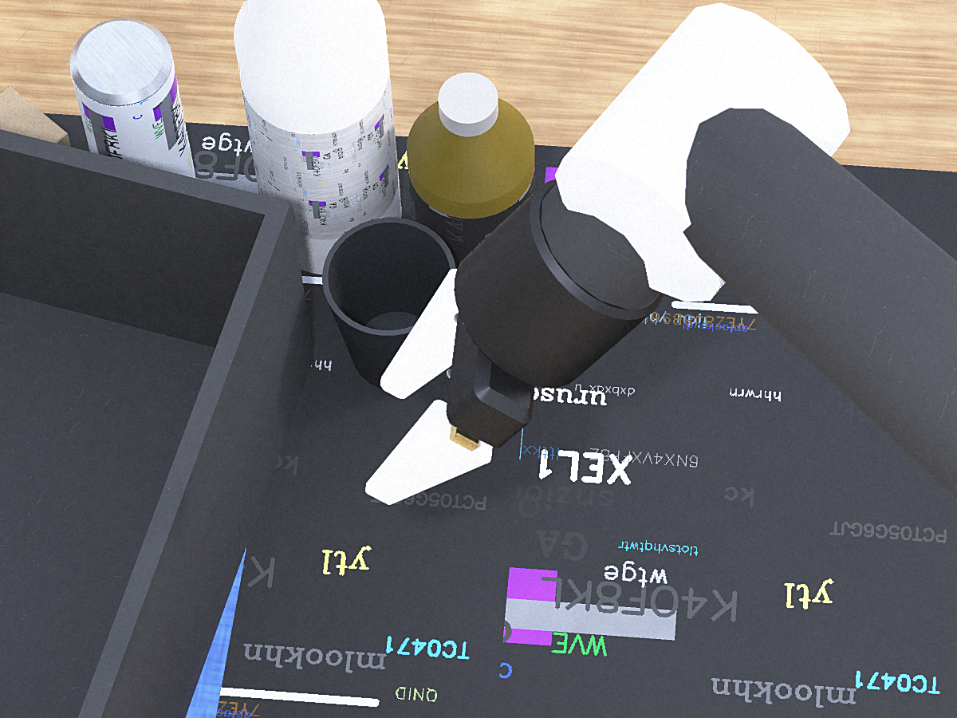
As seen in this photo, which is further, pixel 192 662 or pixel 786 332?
pixel 192 662

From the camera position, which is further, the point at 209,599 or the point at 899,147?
the point at 899,147

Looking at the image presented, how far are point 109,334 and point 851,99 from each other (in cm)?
100.4

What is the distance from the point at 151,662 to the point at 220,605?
0.410ft

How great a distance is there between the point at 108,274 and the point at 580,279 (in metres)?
0.430

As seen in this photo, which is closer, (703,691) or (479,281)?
(479,281)

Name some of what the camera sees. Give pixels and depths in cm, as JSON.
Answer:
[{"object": "bottle", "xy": [469, 163], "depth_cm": 173.5}, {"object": "cup", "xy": [383, 287], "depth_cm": 182.3}]

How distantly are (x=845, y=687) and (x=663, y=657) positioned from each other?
0.309ft

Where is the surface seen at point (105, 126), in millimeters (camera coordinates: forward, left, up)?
(1780, 194, 121)

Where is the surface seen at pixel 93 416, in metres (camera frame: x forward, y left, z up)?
(1.819, 0.205, -0.031)

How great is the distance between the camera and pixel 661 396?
5.972 ft

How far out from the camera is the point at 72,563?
1.781 metres

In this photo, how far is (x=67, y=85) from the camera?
8.916 feet

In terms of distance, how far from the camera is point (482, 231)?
1.774 meters

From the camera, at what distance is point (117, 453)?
1.809 metres

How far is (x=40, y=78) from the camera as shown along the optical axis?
2.721 meters

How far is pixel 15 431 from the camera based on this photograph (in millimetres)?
1816

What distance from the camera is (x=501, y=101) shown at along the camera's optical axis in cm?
176.1
